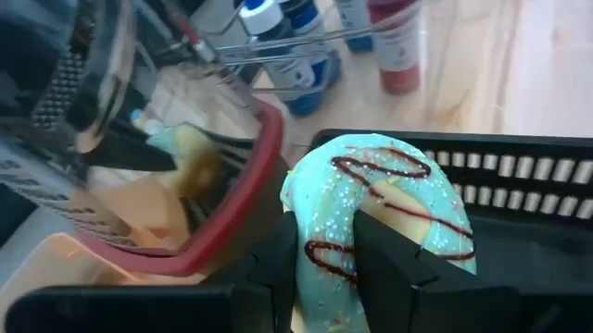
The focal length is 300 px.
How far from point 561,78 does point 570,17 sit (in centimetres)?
6.8

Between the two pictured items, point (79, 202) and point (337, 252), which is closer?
point (337, 252)

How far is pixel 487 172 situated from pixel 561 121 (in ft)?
0.271

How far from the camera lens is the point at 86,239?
0.548ft

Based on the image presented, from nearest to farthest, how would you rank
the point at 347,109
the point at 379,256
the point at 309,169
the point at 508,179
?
the point at 379,256, the point at 309,169, the point at 508,179, the point at 347,109

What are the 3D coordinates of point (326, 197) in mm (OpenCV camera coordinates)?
(9, 9, 93)

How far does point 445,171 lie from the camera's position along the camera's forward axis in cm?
16.0

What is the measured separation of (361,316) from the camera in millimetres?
87

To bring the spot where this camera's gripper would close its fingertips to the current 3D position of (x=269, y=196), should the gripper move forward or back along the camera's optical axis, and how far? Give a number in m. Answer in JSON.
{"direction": "forward", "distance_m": 0.054}

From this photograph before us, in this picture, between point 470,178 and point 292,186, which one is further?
point 470,178

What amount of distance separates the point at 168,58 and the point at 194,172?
0.172 ft

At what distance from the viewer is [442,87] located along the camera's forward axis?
0.235 m

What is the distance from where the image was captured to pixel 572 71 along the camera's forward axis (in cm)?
20.0

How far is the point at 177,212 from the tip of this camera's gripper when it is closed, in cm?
7.4

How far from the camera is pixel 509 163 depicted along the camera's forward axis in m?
0.141

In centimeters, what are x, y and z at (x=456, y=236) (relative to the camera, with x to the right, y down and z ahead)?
(5.5, 2.3, 10.4)

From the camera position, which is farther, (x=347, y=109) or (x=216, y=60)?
(x=347, y=109)

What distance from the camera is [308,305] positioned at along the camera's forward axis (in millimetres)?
85

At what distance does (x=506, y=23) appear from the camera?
0.249m

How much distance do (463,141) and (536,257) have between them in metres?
0.070

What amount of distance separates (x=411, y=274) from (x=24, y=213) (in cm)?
47.9

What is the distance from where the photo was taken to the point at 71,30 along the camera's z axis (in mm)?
93

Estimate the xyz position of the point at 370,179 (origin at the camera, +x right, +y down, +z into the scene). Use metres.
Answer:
(0.024, 0.004, 0.102)

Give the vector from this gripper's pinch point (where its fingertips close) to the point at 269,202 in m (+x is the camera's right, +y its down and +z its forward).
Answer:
(-0.026, -0.001, 0.055)

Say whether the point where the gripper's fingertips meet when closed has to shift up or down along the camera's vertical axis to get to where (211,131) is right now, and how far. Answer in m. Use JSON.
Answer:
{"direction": "up", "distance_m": 0.038}

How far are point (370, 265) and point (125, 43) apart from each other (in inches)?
4.45

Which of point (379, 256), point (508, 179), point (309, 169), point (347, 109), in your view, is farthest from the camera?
point (347, 109)
